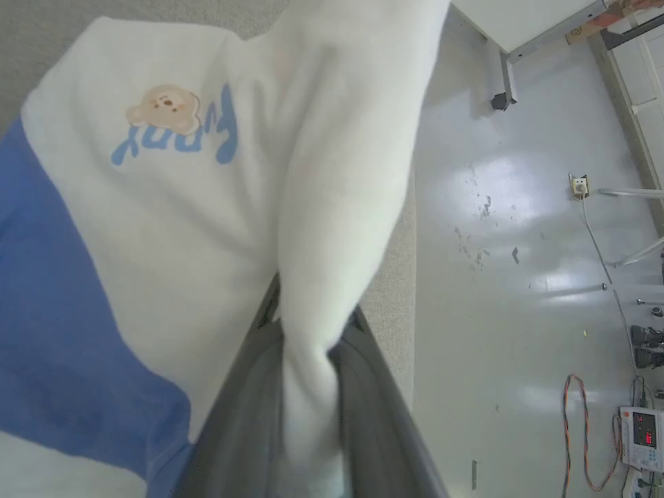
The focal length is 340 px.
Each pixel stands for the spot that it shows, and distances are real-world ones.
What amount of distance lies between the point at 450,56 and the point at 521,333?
0.940m

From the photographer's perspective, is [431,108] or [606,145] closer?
[431,108]

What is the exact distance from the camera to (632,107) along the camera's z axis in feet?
7.734

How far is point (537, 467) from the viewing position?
114.4 cm

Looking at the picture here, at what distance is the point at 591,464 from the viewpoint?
137.9 centimetres

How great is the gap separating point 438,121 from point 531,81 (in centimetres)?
79.8

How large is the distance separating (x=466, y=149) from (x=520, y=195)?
33.5 centimetres

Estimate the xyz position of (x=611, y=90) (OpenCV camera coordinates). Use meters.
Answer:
(1.811, -1.029, 2.309)

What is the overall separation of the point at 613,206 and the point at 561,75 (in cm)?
75.7

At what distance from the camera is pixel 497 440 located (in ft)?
3.362

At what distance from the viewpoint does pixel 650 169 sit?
2.441m

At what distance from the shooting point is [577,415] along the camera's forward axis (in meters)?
1.354

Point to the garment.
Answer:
(158, 221)

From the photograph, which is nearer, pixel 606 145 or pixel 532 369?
pixel 532 369

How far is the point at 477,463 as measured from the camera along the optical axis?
0.958 meters

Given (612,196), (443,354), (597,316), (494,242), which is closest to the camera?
(443,354)

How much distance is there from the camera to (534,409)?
1.166 m

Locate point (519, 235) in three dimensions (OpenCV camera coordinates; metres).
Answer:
(0.655, -0.047, 1.252)
